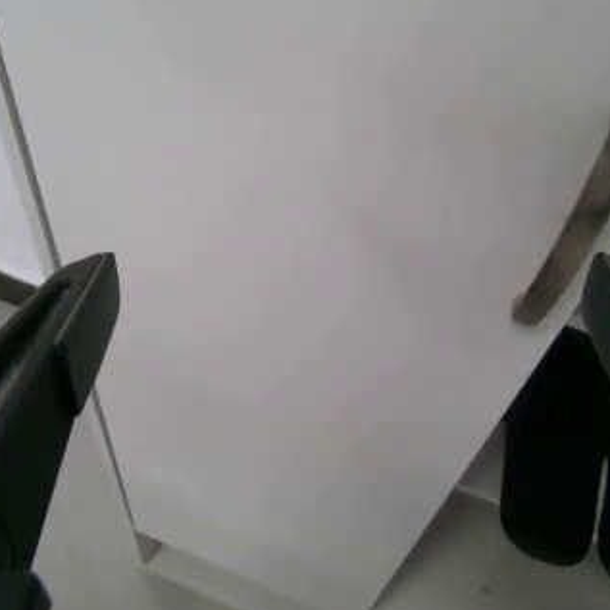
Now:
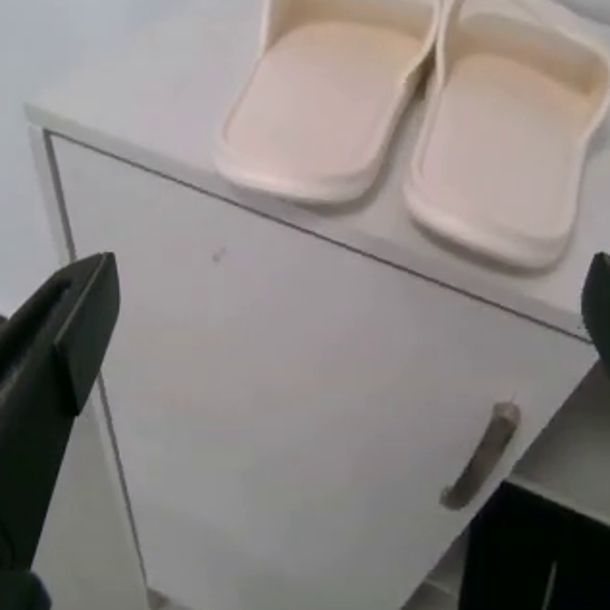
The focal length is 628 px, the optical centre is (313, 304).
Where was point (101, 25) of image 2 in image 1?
out of view
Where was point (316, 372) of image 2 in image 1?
[340, 124]
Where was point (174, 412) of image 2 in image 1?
[147, 252]
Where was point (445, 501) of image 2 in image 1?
[517, 315]
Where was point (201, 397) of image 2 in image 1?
[180, 215]
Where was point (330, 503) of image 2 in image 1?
[356, 360]
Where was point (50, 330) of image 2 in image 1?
on the gripper
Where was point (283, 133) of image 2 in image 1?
out of view
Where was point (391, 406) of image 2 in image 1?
[449, 164]
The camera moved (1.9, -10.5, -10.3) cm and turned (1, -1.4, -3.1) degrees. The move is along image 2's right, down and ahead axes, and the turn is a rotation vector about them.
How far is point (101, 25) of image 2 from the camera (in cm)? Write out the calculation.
In image 1: out of view, so can't triangulate
Estimated depth ≈ 63.7 cm
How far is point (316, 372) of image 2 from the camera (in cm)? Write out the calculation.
In image 1: (340, 124)
Lens distortion: small
With the camera's turn undone = (340, 124) rotated by (-1, 1.4, 3.1) degrees = (365, 138)
Parallax in y = 138 − 372 = -234 px
Pixels from centre = 138 − 304 = -166 px
Depth = (focal length × move down − pixels from centre × move ahead) ÷ parallax = (628 × (-10.5) − (-166) × (-10.3)) ÷ (-234) = (-6594 − 1709.8) ÷ (-234) = -8303.8 ÷ (-234) = 35.5 cm
